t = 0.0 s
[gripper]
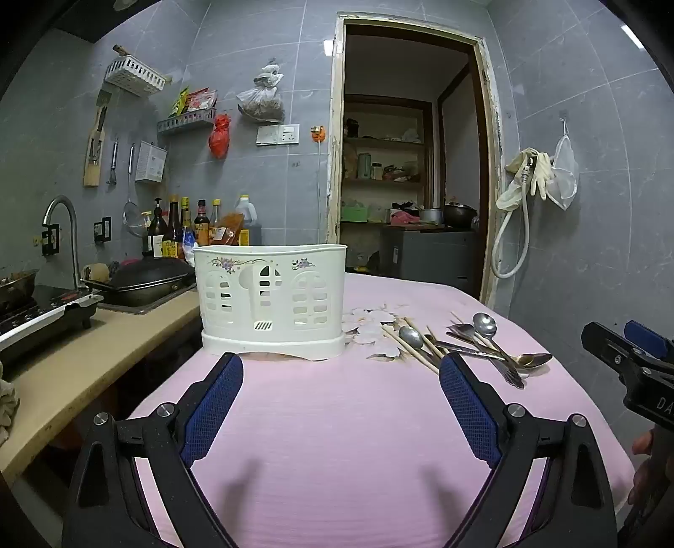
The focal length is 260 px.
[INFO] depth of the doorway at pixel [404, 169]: 214.5 centimeters
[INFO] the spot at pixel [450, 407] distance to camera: 20.6 centimeters
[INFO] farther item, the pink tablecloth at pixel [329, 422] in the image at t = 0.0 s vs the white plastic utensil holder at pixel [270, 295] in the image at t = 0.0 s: The white plastic utensil holder
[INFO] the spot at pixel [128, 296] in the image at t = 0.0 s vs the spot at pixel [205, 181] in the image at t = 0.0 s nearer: The spot at pixel [128, 296] in the image at t = 0.0 s
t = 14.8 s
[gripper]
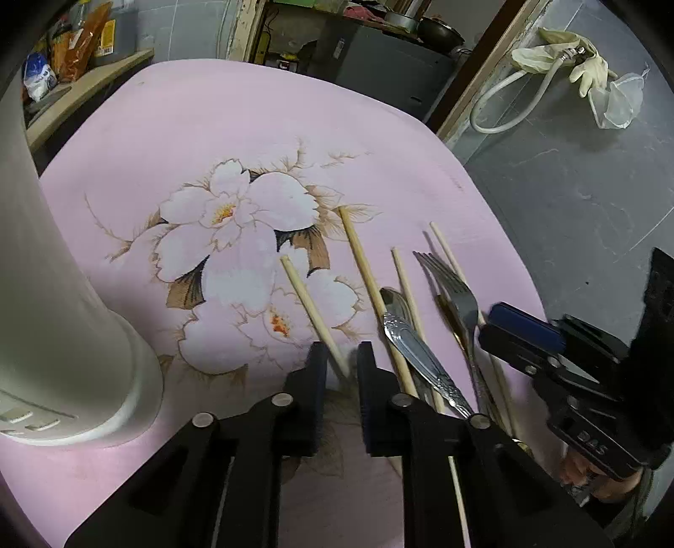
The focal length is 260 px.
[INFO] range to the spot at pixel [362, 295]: 14.6 centimeters
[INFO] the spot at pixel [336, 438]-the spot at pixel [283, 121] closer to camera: The spot at pixel [336, 438]
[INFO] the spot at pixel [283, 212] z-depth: 15.2 centimeters
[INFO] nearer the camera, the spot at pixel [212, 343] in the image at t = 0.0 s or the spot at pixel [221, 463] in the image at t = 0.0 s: The spot at pixel [221, 463] in the image at t = 0.0 s
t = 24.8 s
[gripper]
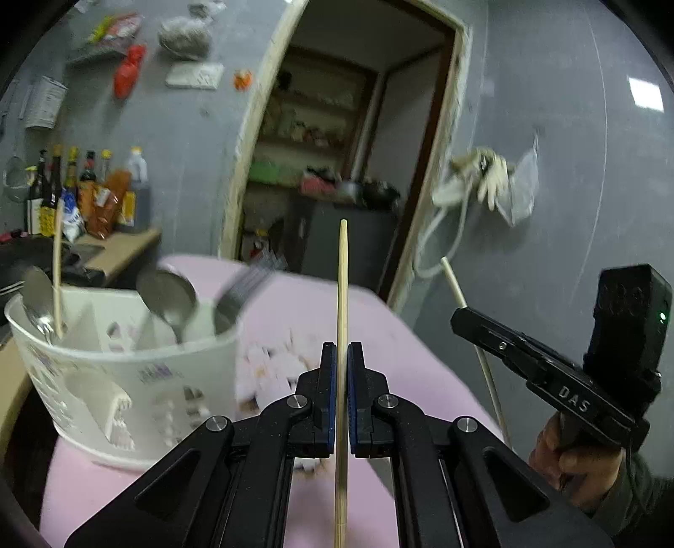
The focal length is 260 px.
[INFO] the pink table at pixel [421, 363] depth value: 37.1 centimeters
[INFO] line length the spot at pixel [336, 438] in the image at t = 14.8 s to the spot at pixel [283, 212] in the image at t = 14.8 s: 12.8 centimeters
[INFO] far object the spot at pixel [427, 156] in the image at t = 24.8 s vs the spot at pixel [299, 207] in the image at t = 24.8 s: The spot at pixel [299, 207] in the image at t = 24.8 s
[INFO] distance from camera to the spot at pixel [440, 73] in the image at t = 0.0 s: 136.8 centimeters
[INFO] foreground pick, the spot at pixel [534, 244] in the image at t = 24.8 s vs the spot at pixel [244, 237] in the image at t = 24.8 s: The spot at pixel [534, 244] in the image at t = 24.8 s
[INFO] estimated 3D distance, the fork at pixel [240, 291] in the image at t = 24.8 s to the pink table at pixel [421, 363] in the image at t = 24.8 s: 30.8 centimeters
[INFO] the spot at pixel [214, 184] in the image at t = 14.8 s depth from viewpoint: 14.5 centimeters
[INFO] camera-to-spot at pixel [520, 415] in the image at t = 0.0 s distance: 6.0 centimeters
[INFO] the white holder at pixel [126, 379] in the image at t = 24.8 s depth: 9.4 centimeters
